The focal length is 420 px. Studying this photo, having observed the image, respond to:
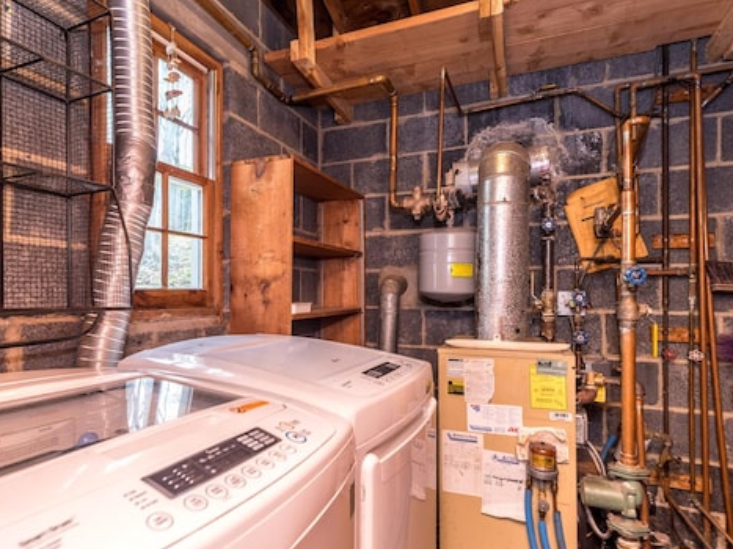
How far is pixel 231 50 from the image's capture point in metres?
1.75

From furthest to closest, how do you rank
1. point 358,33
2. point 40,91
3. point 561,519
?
point 358,33
point 561,519
point 40,91

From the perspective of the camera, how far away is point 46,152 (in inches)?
40.6

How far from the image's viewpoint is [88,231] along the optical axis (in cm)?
113

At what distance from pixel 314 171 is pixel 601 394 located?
1.49 m

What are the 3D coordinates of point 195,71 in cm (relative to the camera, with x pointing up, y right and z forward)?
(81, -69, 165)

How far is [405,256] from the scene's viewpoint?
2.29 meters

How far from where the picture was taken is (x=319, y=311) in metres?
1.83

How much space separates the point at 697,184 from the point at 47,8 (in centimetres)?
234

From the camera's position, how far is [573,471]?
1503 millimetres

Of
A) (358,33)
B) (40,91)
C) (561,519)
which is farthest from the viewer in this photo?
(358,33)

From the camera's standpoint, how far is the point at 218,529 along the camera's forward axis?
1.33ft

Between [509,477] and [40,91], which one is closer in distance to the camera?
[40,91]

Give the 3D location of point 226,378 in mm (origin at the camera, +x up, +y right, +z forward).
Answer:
(-216, -293, 850)

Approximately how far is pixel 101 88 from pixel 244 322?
889mm

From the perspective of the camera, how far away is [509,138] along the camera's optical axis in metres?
2.16

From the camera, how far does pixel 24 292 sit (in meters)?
0.96

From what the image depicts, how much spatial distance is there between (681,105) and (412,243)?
129 centimetres

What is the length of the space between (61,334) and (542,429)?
155 centimetres

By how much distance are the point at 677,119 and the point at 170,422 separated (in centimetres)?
229

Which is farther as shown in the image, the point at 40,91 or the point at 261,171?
the point at 261,171

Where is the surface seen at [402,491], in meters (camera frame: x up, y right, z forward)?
(-0.51, 0.08, 0.99)
